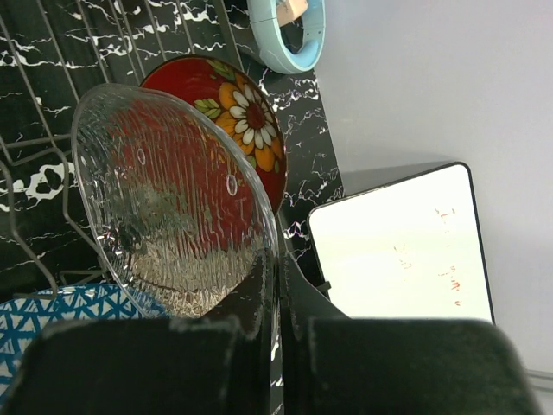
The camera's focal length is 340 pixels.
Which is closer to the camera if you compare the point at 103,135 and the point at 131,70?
point at 103,135
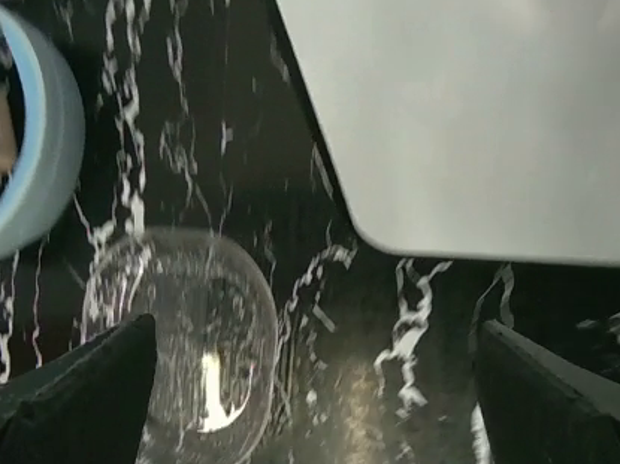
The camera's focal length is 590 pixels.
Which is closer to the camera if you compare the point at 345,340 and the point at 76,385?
point at 76,385
